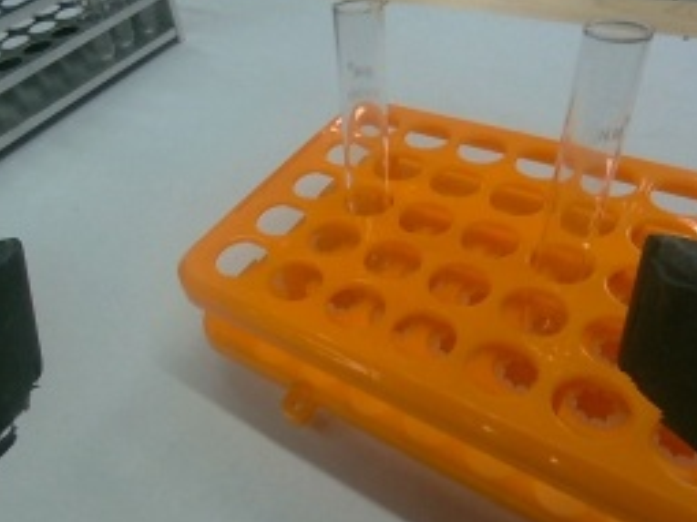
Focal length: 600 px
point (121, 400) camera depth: 21.8 cm
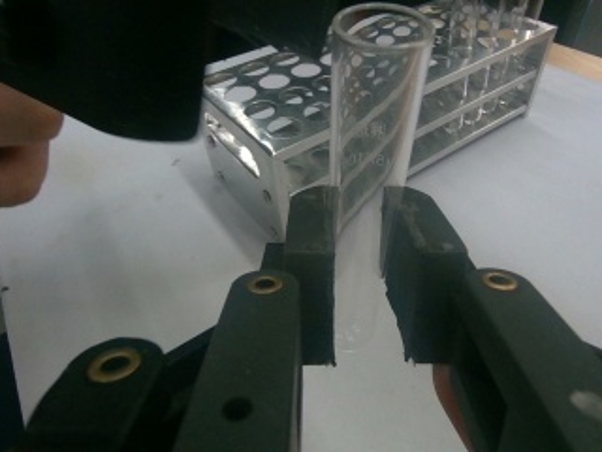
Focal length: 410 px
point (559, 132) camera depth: 31.2 cm
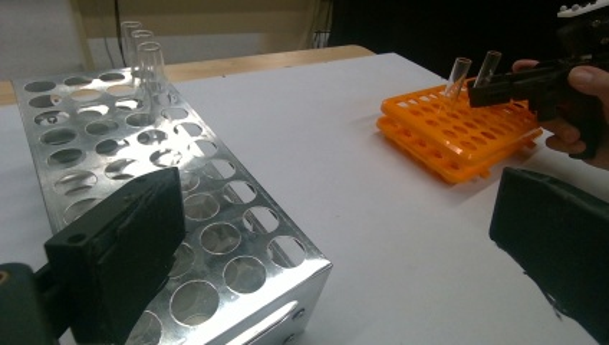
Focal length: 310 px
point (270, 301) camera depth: 13.4 cm
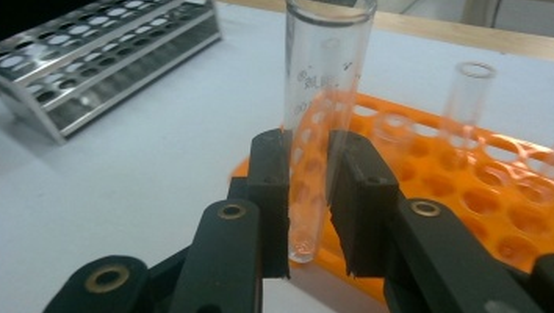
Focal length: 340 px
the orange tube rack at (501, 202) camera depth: 17.4 cm
